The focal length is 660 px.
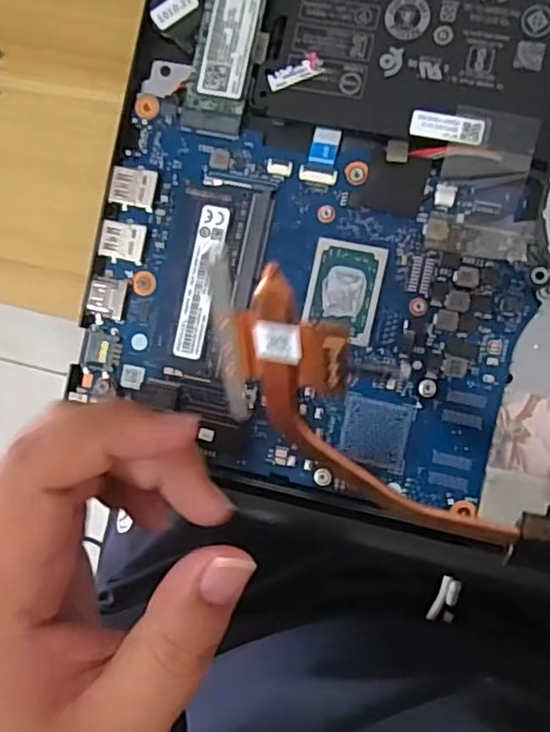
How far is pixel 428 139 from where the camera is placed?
234 millimetres

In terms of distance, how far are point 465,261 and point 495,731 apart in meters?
0.175

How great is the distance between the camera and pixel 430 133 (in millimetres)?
234

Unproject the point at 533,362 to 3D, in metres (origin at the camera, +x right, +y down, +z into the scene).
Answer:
(0.092, -0.001, 0.236)

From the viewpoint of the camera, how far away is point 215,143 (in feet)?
0.811

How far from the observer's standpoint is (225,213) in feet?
0.798

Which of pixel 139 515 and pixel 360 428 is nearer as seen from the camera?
pixel 139 515

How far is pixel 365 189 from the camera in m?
0.240

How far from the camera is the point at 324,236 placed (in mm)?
242

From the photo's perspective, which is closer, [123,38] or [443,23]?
[443,23]

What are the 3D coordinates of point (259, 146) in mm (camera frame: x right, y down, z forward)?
(-6, -80, 246)

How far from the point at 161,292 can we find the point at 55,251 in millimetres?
46

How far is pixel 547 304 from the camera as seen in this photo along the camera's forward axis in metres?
0.235

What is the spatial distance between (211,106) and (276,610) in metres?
0.264

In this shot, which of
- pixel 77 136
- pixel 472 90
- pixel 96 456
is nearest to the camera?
pixel 96 456

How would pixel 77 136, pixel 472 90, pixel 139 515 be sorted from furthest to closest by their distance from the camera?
pixel 77 136, pixel 472 90, pixel 139 515

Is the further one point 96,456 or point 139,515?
point 139,515

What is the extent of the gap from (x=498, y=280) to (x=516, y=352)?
2.6 cm

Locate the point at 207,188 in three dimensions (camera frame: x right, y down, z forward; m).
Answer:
(-0.025, -0.064, 0.244)

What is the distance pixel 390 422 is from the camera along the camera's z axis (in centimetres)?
23.9

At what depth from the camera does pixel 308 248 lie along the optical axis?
24.2cm

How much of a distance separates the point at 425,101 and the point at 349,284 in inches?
2.66

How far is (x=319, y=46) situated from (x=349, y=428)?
0.136m
